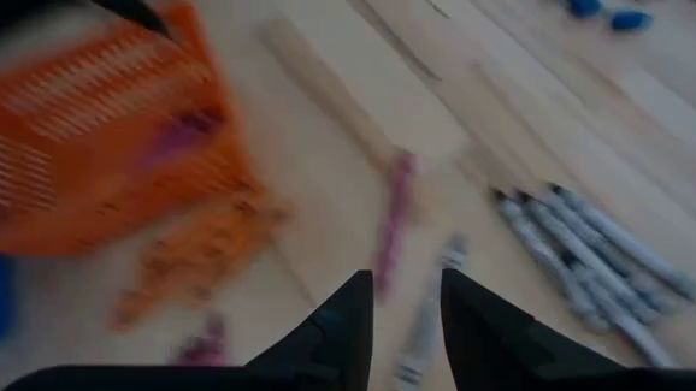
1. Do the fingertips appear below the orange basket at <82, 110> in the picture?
Yes.
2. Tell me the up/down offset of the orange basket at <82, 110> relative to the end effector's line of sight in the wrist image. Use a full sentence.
In the gripper's frame, the orange basket at <82, 110>'s up/down displacement from the approach line is 0.030 m up.
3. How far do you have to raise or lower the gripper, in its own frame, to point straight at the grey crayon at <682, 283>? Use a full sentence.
The up/down offset of the grey crayon at <682, 283> from the tool axis, in the gripper frame, is 0.044 m down.
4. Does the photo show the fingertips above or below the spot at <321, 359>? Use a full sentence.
In the photo, the fingertips are above the spot at <321, 359>.
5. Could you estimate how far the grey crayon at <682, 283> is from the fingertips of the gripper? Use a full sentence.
The gap between the jaw tips and the grey crayon at <682, 283> is about 0.171 m.
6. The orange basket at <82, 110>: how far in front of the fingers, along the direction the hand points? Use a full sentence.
Projected onto the approach axis, the distance from the fingertips to the orange basket at <82, 110> comes to 0.189 m.
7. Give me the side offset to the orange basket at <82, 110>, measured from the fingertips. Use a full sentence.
The sideways correction needed to align the end effector with the orange basket at <82, 110> is 0.213 m left.
